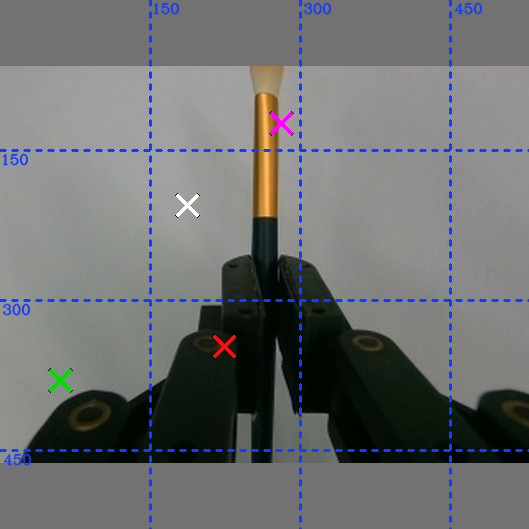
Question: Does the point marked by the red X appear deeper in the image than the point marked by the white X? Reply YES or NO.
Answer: NO

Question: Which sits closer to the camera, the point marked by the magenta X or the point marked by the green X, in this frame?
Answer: the point marked by the green X

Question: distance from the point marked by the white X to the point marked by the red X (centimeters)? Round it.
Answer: approximately 10 centimeters

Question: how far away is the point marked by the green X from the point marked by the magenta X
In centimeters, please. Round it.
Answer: approximately 14 centimeters

